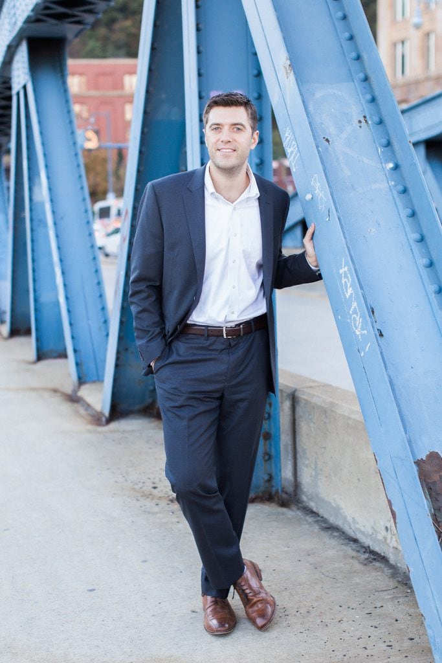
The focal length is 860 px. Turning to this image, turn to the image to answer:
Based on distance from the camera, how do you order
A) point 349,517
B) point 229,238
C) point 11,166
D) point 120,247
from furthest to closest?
1. point 11,166
2. point 120,247
3. point 349,517
4. point 229,238

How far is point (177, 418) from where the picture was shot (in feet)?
10.5

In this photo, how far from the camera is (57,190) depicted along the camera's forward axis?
25.3ft

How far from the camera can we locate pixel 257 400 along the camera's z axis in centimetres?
335

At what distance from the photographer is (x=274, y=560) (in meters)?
3.97

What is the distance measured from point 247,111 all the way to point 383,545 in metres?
2.01

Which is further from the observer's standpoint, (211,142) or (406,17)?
(406,17)

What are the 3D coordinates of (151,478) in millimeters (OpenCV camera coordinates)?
(-421, 886, 5199)

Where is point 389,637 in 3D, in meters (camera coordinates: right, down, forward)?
(0.63, 1.13, 3.20)

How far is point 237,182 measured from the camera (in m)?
3.24

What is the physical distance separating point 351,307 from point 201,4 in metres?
2.24

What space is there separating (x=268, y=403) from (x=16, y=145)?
664 cm

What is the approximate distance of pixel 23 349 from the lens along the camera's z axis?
10148mm

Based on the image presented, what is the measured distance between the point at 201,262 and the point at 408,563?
128 cm

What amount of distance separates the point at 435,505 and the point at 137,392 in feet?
13.7

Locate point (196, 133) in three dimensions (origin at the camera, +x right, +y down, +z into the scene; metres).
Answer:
(-0.13, -1.04, 4.54)

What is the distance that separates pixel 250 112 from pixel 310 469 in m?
2.07

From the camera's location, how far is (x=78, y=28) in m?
7.55

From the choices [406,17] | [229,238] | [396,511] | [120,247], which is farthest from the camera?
[406,17]

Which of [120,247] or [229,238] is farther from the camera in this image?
[120,247]

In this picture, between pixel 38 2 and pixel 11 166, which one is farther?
pixel 11 166

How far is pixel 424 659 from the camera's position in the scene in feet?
9.98

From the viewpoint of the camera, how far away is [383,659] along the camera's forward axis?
3.04 m
